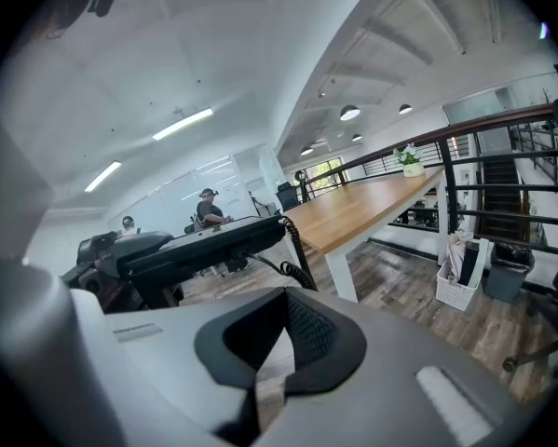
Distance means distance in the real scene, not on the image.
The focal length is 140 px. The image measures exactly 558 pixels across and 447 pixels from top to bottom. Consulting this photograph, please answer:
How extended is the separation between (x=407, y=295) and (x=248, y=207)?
3.43 metres

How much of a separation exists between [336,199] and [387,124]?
579.8 cm

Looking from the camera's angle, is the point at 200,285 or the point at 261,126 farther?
the point at 261,126

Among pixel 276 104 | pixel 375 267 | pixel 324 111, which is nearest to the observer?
pixel 375 267

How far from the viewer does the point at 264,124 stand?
10.416 ft

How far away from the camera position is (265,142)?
3328mm

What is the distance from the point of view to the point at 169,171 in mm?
2936

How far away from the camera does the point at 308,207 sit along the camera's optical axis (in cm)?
110.5

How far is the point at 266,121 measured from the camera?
3.16 metres

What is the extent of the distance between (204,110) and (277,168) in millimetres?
2157

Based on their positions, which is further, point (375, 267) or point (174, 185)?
point (174, 185)

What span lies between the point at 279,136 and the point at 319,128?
323.3 centimetres

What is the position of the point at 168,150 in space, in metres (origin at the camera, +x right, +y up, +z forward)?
(-2.758, 1.767, 2.750)

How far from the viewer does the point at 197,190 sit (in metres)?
3.23

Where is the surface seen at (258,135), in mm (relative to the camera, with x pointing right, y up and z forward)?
(-543, 2243, 3233)

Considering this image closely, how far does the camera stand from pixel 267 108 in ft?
9.01

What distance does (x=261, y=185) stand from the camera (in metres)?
3.99
